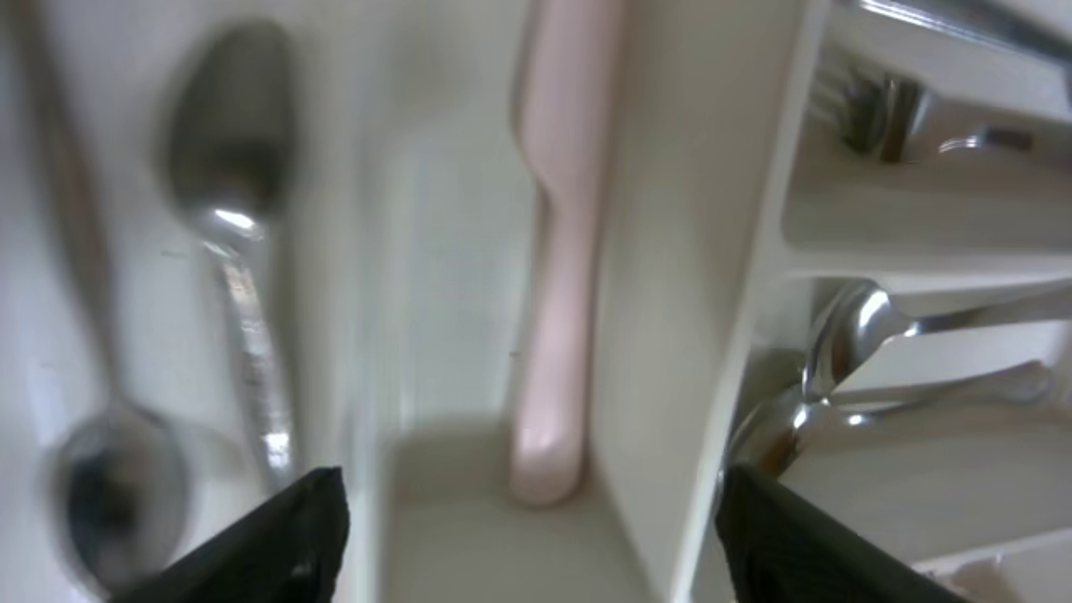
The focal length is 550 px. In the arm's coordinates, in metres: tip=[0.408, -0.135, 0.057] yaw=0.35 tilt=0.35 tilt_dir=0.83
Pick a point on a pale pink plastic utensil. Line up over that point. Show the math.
Pale pink plastic utensil: pixel (566, 91)
Spot straight below the gripper: (464, 355)
Offset right in the picture ≈ 0.027 m
Offset up in the picture ≈ 0.071 m
Picture right, in the arm's axes = (cos(yaw), sin(yaw)) = (cos(0.35), sin(0.35)) = (0.939, 0.343)
Picture up, in the arm's axes = (-sin(yaw), cos(yaw)) = (-0.343, 0.939)
Move = offset right · picture right + offset up · picture up = 0.027 · (0.939, 0.343) + 0.071 · (-0.343, 0.939) = (0.001, 0.076) m
Goal = tip + move = (0.408, -0.135) + (0.001, 0.076) = (0.409, -0.059) m
Length of the move = √(0.001² + 0.076²) = 0.076 m
Already lined up (within 0.02 m)? 0.076 ≥ 0.02, so no
